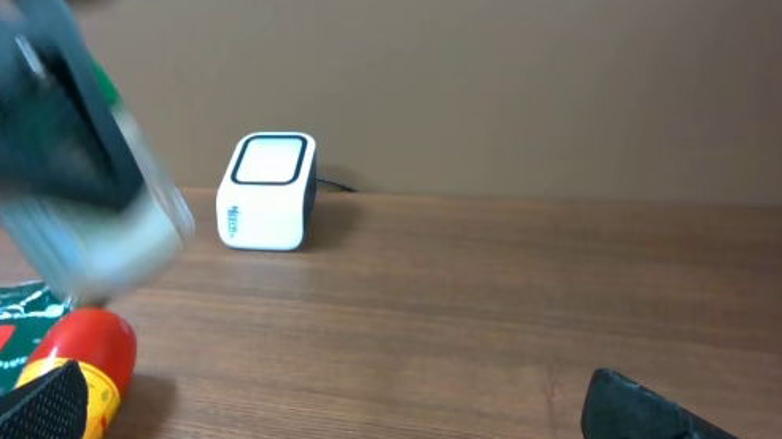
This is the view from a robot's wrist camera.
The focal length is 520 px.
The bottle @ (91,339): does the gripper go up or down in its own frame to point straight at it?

down

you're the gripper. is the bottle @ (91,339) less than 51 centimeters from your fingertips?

Yes

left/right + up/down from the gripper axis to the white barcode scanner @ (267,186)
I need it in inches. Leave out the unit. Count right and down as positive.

(-2.8, 5.0)

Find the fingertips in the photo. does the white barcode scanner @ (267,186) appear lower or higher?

Higher

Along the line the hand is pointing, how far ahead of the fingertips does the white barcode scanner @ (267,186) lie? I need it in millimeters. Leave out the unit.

403

